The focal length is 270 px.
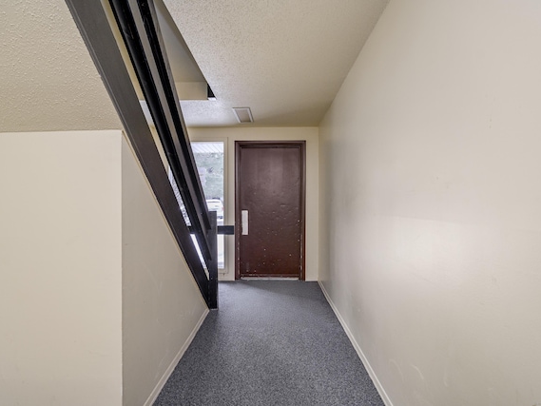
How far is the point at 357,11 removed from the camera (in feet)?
4.77

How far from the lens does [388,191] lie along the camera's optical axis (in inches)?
55.9

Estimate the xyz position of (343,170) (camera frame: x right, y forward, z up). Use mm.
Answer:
(636, 2338, 282)

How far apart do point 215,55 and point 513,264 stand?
1.94 meters

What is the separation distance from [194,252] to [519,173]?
75.4 inches

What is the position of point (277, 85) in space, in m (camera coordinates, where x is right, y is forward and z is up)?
(0.06, 2.32, 1.03)

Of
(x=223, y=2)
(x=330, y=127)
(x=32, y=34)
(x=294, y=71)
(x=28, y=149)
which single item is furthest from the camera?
(x=330, y=127)

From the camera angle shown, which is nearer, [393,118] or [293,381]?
[393,118]

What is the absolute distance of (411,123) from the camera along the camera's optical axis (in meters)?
1.18

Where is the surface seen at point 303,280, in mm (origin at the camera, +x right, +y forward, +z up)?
(466, 3776, -1089)

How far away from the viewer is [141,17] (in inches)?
47.3

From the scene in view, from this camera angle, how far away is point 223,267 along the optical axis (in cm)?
379

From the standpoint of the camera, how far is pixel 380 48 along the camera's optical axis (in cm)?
151

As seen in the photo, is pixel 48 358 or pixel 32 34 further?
pixel 48 358

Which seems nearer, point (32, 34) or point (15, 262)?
point (32, 34)

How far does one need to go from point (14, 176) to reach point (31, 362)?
85cm

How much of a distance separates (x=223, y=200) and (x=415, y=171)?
2.90m

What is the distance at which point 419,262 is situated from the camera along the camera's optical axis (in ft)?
3.69

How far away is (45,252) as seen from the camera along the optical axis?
1.16 m

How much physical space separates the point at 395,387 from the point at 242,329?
4.30 feet

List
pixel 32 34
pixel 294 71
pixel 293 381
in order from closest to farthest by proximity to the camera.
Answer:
pixel 32 34 → pixel 293 381 → pixel 294 71

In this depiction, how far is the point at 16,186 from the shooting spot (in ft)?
3.77

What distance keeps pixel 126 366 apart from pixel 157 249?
1.89 ft
